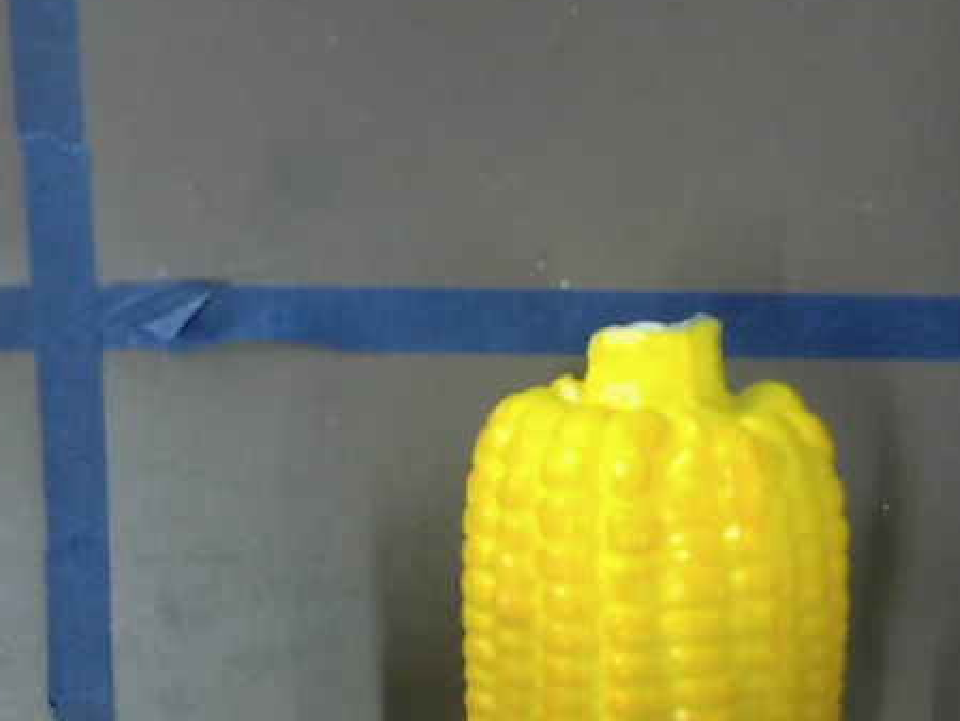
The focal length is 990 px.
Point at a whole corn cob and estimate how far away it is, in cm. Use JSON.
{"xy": [653, 578], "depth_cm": 11.3}
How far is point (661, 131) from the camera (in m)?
0.148
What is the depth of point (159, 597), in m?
0.160
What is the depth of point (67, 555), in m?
0.159
